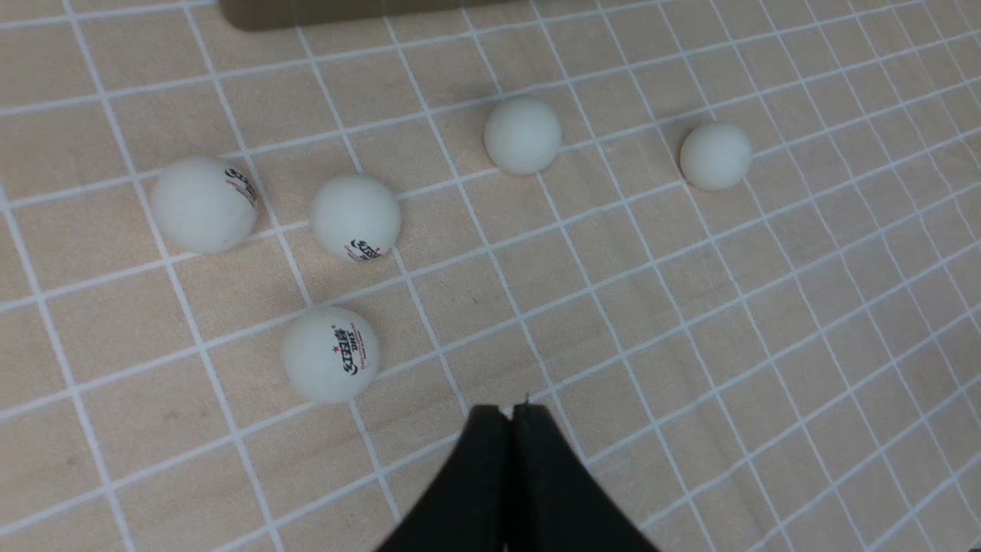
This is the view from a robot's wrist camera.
What width must the gripper clear to close on the logo ball?
Somewhere near 0.039 metres.

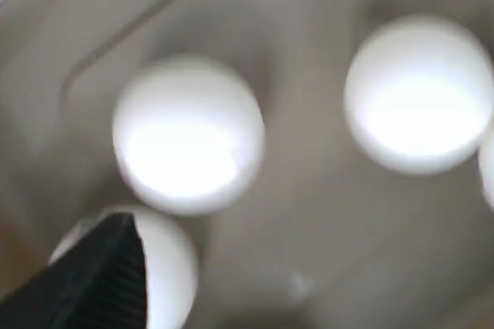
What width must the gripper clear to close on one of the balls?
Somewhere near 0.039 metres.

